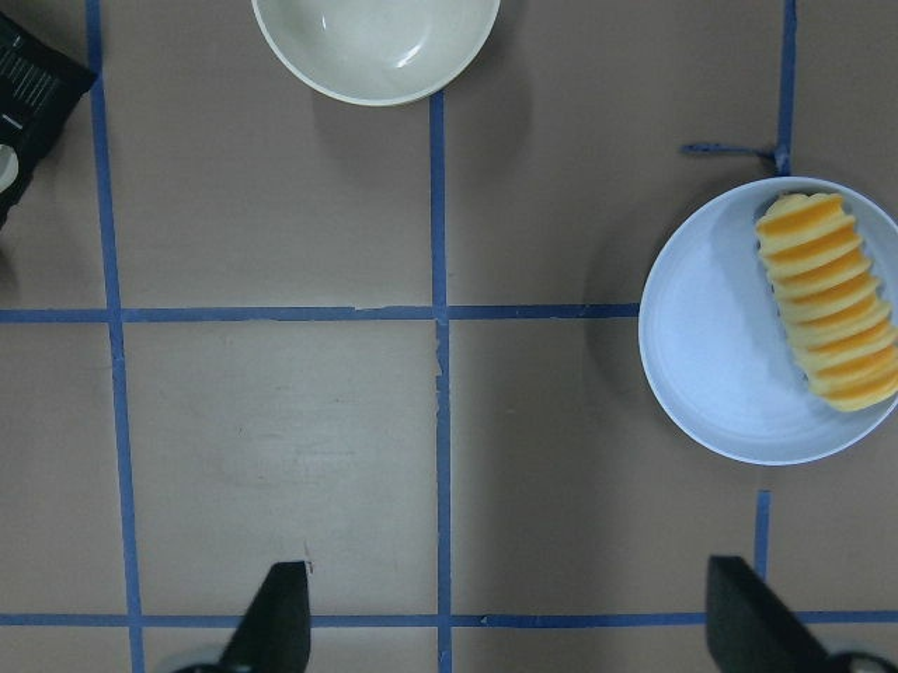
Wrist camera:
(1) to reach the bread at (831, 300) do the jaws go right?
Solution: Yes.
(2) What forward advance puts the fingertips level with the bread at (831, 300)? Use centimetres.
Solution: 27.0 centimetres.
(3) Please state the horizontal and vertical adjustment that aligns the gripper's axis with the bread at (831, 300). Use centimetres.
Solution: 23.5 centimetres right, then 5.4 centimetres up.
